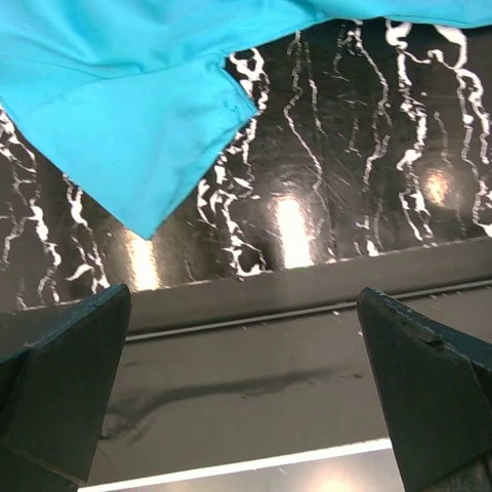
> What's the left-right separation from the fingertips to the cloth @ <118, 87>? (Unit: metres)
It's 0.105 metres to the left.
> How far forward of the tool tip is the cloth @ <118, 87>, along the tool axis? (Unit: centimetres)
22.5 centimetres in the pointing direction.
